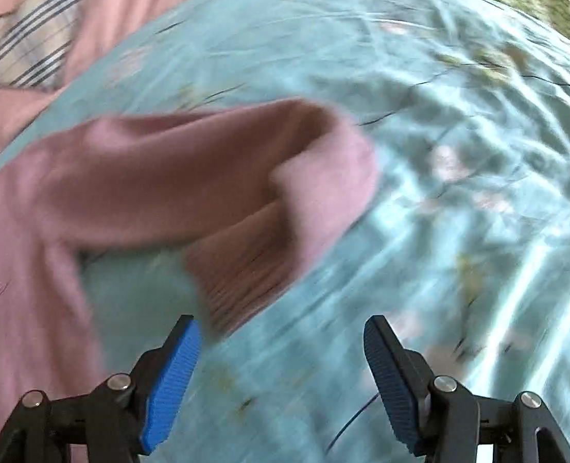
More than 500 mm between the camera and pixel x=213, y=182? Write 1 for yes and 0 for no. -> 0
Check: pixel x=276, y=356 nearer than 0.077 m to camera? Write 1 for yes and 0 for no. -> 0
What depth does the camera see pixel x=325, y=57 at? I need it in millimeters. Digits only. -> 245
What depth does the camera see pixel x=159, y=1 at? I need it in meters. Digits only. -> 0.334
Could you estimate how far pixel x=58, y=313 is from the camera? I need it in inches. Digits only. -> 7.8
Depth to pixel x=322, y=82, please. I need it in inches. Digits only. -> 9.2
